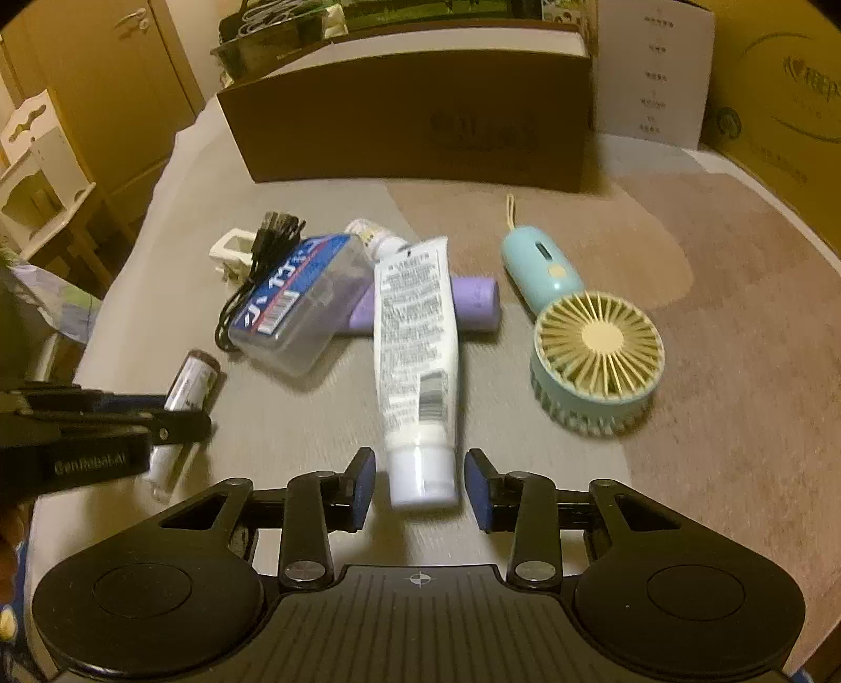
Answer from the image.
**If the teal hand fan and the white tube swapped places, on which side of the teal hand fan would the white tube then be in the image, left or right?**
right

**Where would you grab the teal hand fan, its right or left side, to pull it in toward the middle of the image?**
left

